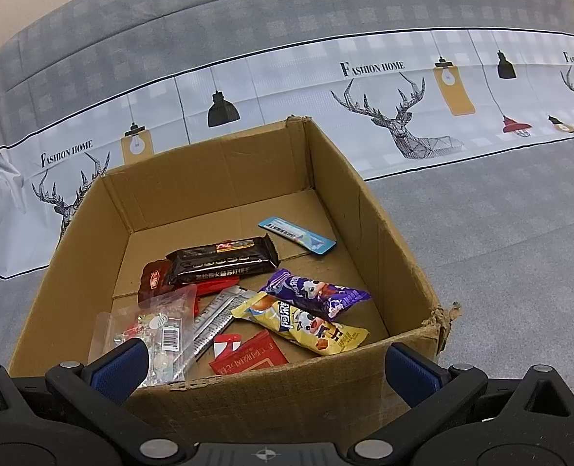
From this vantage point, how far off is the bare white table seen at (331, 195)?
Not in the image.

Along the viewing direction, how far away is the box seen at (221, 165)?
45.3 cm.

